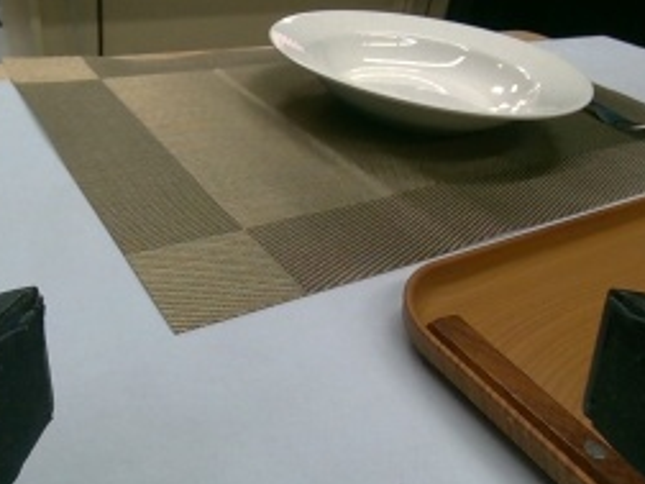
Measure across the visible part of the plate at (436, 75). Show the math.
Actual size ≈ 19.4 cm
Opposite edges: (273, 41), (584, 104)
Size in pixels = √((584 - 273)² + (104 - 41)²) = 317 px
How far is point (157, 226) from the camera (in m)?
0.24
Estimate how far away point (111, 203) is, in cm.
25.6
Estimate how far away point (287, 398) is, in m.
0.18
